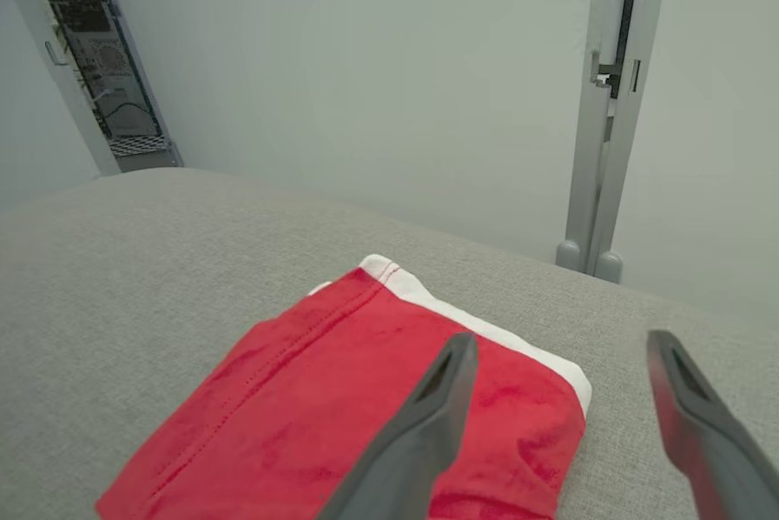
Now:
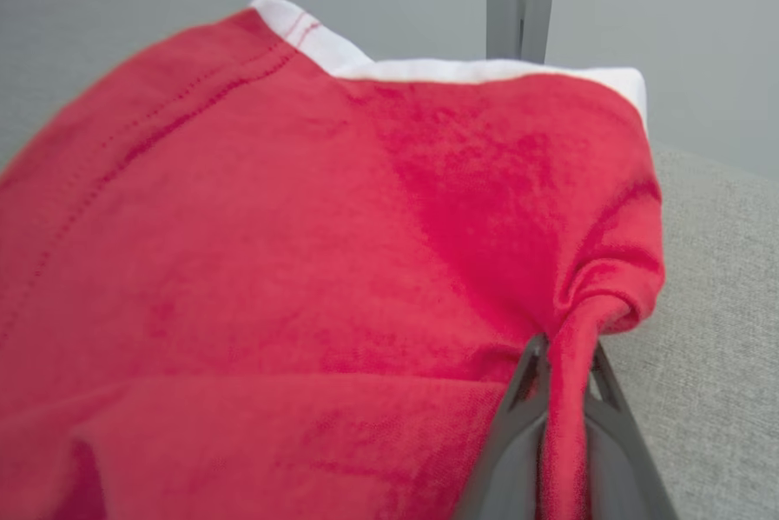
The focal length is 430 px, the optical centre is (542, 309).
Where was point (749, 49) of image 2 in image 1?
[778, 230]
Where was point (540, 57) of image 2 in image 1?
[609, 235]
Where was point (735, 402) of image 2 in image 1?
out of view
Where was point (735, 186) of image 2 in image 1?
out of view
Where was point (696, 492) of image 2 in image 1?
out of view
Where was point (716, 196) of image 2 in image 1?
out of view
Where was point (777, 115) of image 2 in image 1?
out of view
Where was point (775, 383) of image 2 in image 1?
out of view
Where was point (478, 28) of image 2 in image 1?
[559, 214]
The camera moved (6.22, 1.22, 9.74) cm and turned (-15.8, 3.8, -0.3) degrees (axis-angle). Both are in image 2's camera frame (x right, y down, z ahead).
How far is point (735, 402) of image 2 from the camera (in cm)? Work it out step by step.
Match in image 1: out of view, so can't triangulate
Estimated depth ≈ 14.4 cm
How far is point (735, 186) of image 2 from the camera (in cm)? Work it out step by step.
Match in image 1: out of view, so can't triangulate
Estimated depth ≈ 23.8 cm
